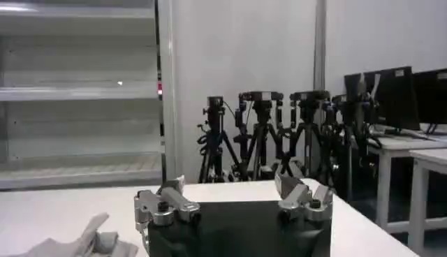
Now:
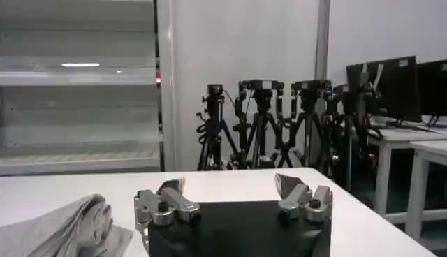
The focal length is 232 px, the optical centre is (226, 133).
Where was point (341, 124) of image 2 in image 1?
[341, 134]
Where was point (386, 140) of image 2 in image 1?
[386, 149]
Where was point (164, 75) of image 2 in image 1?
[165, 87]
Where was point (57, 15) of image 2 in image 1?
[61, 31]
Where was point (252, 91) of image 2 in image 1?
[252, 102]
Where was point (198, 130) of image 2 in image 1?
[199, 142]
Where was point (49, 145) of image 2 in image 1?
[50, 158]
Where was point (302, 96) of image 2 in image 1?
[301, 106]
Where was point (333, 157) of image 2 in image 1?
[333, 166]
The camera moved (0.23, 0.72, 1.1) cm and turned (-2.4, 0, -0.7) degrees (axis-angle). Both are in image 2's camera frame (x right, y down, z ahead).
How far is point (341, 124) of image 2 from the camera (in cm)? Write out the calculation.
Same point in image 1: (341, 134)
Lens distortion: small
Corrected for the turn = (341, 134) rotated by (2.4, 0, 0.7) degrees = (341, 126)
Parallax in y = 126 − 124 = 2 px, too small to triangulate
Depth ≈ 131.8 cm
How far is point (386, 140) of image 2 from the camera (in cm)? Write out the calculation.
Same point in image 1: (386, 149)
Lens distortion: small
Corrected for the turn = (386, 149) rotated by (2.4, 0, 0.7) degrees = (386, 141)
Parallax in y = 141 − 140 = 1 px, too small to triangulate
Depth ≈ 120.9 cm
